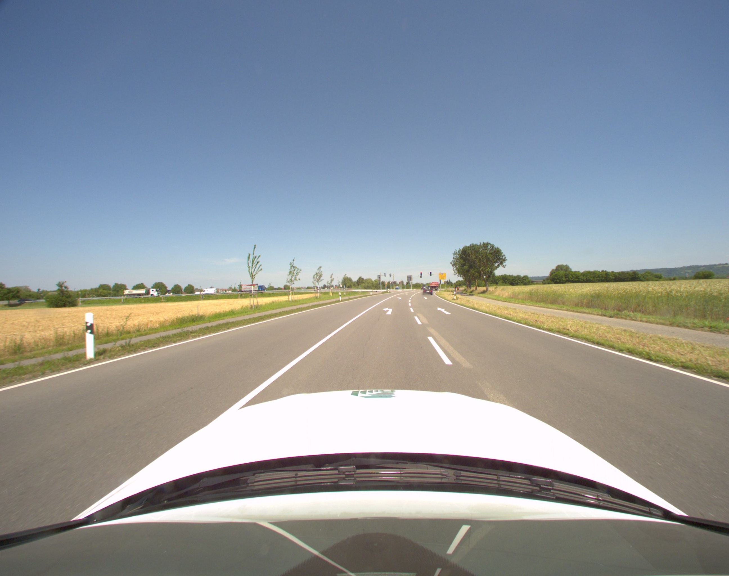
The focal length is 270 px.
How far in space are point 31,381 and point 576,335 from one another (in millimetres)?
12626

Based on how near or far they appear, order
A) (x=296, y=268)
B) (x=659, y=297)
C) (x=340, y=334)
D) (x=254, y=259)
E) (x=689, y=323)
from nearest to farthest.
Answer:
(x=340, y=334), (x=689, y=323), (x=659, y=297), (x=254, y=259), (x=296, y=268)

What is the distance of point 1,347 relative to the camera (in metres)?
9.82

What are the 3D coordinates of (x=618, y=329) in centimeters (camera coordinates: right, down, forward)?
(833, 142, 915)

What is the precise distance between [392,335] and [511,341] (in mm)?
3387

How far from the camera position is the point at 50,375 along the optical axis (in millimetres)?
4861

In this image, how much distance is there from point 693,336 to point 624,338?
2.74 m

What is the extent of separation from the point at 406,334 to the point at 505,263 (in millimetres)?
46653

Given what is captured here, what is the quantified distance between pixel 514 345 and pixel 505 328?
9.85 ft

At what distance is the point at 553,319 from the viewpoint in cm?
1174

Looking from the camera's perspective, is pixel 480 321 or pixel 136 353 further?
pixel 480 321

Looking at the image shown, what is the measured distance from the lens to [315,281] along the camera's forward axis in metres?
56.8

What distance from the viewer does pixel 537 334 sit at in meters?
8.71

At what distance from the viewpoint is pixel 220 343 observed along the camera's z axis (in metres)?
7.78

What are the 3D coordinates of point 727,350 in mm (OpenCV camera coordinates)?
(8061, 1418, 6139)

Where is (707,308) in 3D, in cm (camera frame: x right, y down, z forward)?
(1397, 89, 1129)

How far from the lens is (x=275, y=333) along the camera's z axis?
31.0 feet

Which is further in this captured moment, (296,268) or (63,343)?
(296,268)

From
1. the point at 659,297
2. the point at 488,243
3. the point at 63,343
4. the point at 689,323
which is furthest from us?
the point at 488,243

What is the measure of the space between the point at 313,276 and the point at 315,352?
51.0 metres

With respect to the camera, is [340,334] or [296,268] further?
[296,268]

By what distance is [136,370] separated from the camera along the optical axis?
5053mm

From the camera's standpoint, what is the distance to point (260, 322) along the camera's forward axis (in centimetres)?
1245
